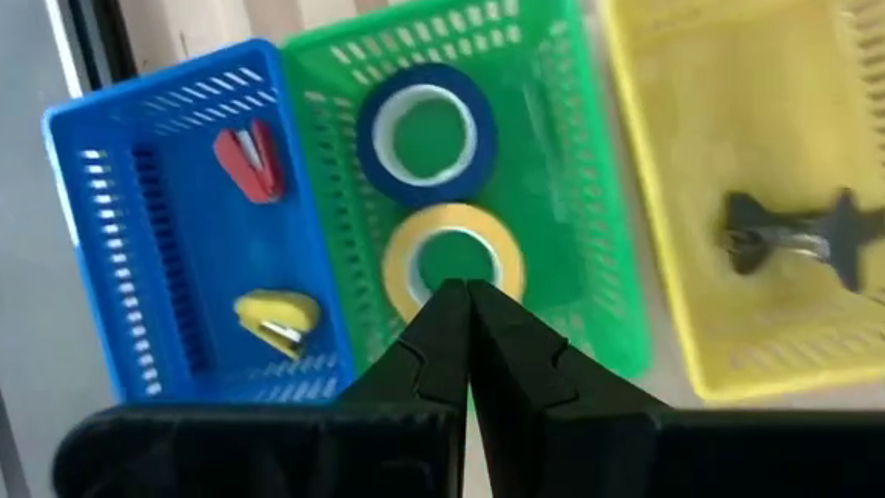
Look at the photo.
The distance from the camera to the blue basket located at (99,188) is 22.6 cm.
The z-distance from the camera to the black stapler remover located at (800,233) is 17.7 cm.
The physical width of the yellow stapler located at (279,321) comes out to 3.6 cm.
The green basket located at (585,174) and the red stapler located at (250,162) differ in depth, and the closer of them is the green basket.
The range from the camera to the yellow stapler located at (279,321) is 24.2 cm.
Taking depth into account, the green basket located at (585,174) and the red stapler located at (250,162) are 15.4 cm apart.
